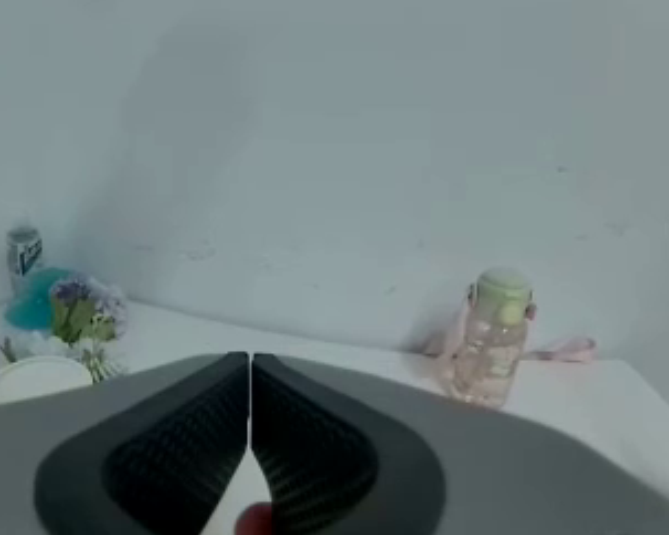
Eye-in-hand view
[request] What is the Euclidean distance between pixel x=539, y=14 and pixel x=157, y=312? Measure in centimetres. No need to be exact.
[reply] ~86 cm.
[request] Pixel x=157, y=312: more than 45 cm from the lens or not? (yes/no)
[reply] Yes.
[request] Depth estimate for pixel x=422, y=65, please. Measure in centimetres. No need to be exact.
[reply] ~45 cm.
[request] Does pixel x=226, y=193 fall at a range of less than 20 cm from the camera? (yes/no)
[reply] No.
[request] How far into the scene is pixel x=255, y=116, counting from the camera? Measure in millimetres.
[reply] ~502 mm.
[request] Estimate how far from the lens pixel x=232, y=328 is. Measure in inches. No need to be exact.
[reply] ~24 in.
